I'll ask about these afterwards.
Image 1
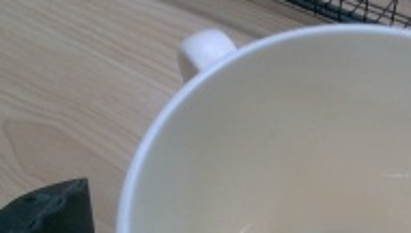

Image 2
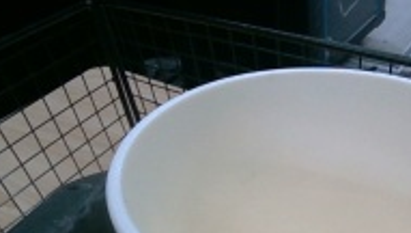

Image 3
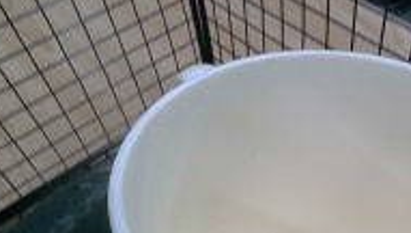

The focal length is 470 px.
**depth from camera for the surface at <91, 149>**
Approx. 27.9 cm

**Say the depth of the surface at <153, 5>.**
Approx. 38.9 cm

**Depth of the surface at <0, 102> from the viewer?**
Approx. 32.1 cm

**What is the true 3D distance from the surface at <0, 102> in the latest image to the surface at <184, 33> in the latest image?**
Approx. 12.6 cm

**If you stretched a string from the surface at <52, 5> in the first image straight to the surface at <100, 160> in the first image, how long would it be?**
Approx. 11.4 cm

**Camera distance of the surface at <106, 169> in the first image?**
Approx. 20.1 cm

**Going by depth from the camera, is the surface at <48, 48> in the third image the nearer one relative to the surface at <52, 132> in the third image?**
No

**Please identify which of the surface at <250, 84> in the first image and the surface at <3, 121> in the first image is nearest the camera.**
The surface at <250, 84> in the first image

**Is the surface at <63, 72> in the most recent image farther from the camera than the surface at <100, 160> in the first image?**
Yes

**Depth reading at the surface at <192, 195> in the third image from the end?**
Approx. 10.0 cm

